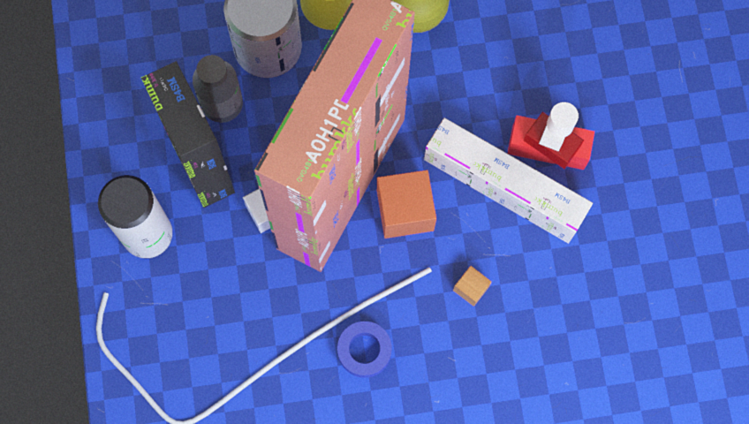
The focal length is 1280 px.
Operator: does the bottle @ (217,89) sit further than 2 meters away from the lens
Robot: no
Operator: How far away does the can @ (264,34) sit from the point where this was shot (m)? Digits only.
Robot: 1.28
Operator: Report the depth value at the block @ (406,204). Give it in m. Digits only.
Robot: 1.30
